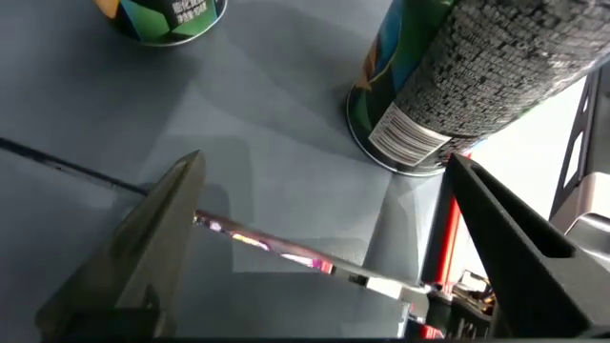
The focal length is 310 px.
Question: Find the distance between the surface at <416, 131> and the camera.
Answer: roughly 0.118 m

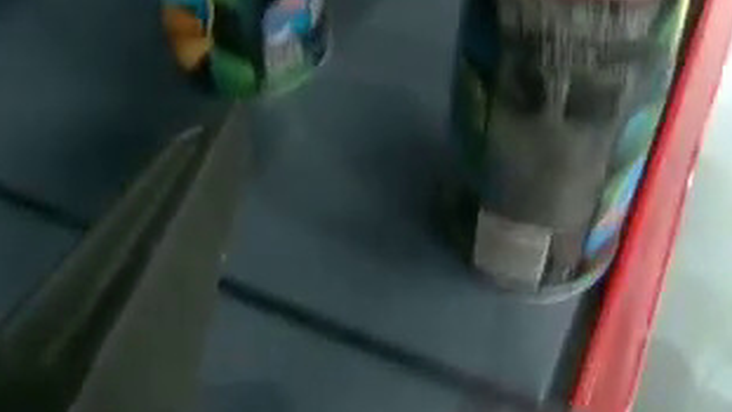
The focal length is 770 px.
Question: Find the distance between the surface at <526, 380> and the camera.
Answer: roughly 0.259 m

